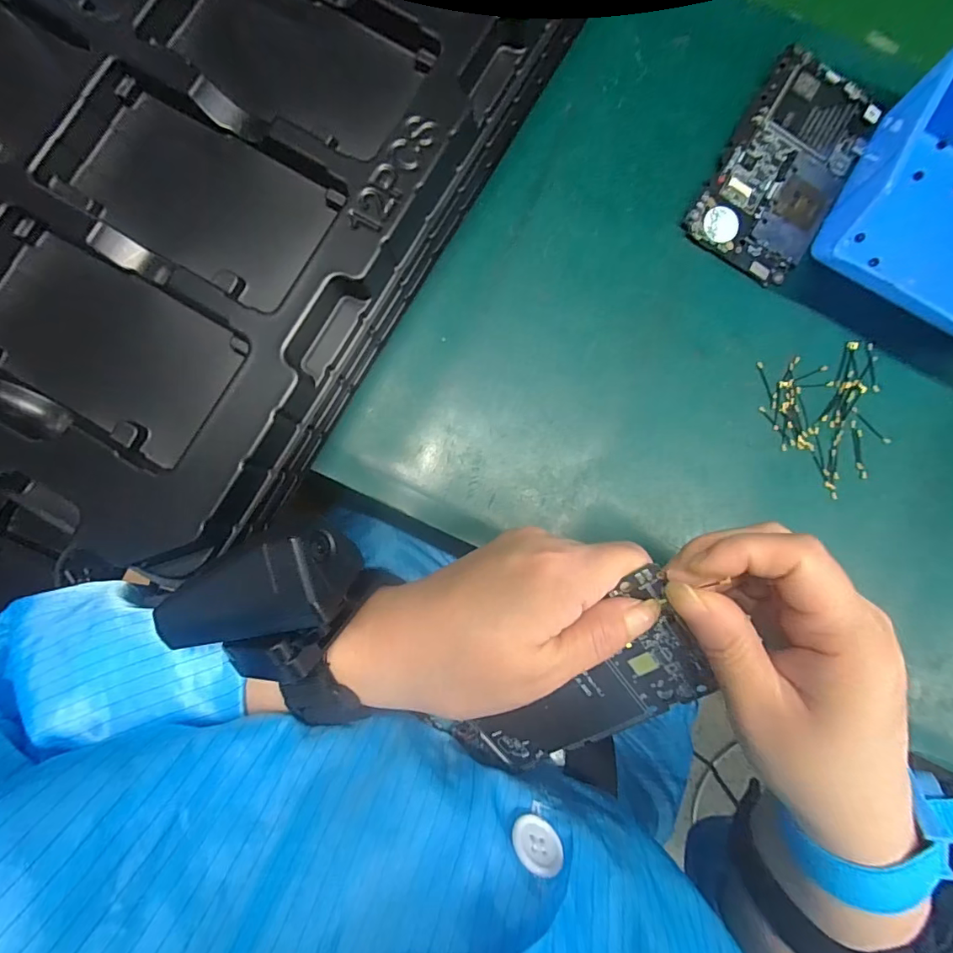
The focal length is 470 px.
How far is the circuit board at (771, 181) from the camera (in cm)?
26.7
